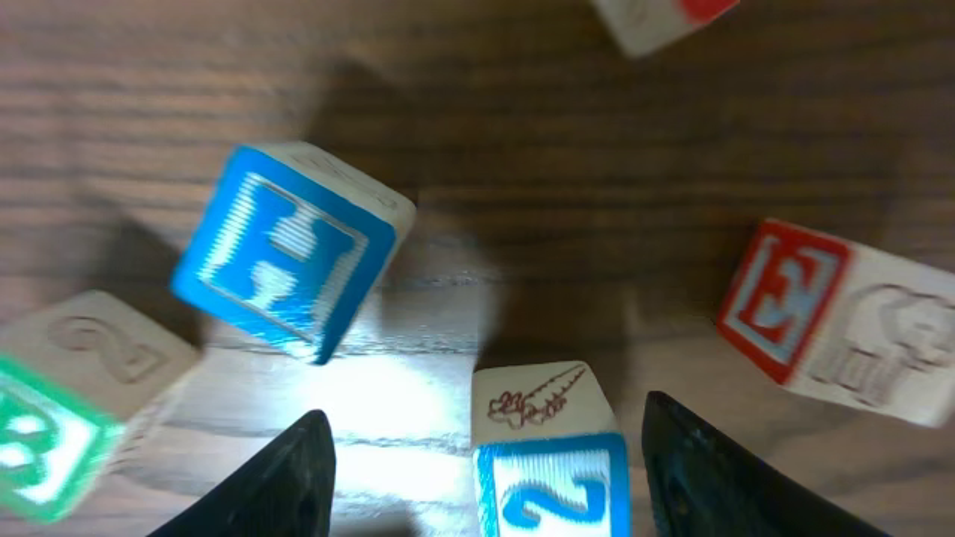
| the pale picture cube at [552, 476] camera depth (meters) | 0.09 |
